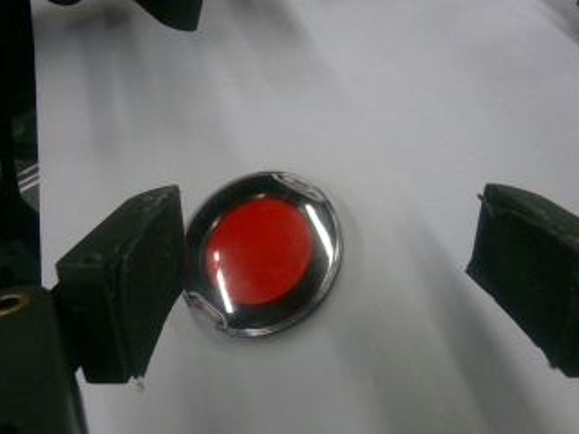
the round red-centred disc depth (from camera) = 14.0 cm
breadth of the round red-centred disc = 3.9 cm
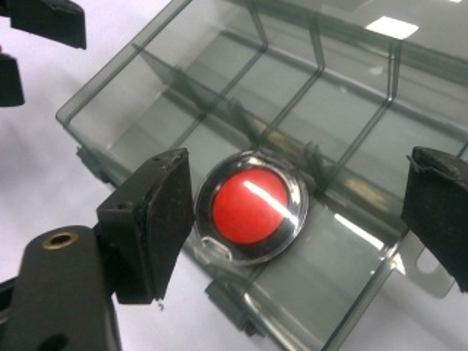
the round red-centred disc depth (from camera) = 16.2 cm
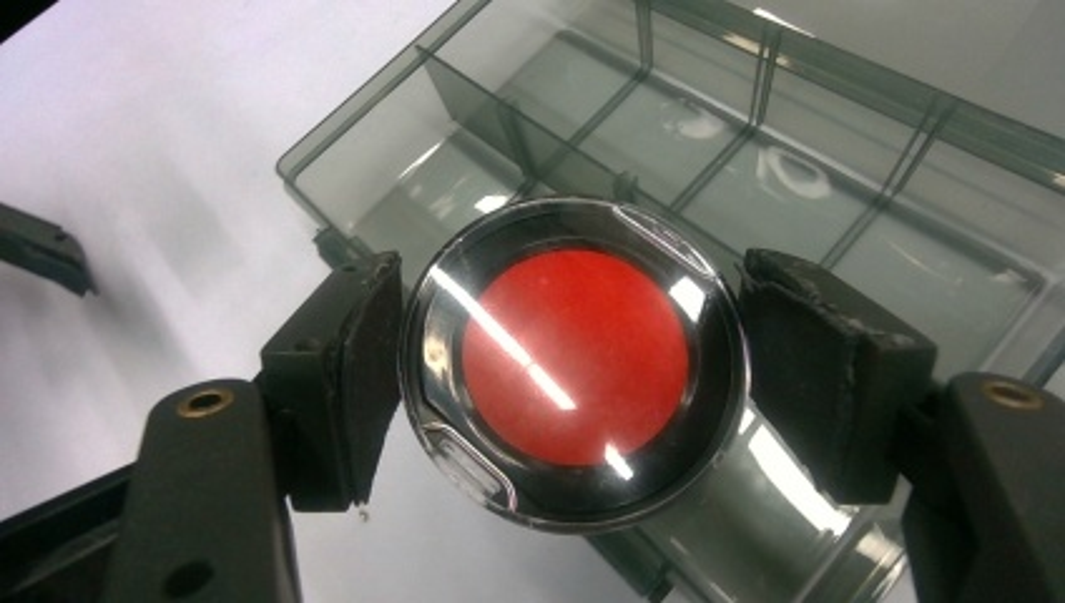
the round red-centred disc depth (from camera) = 8.5 cm
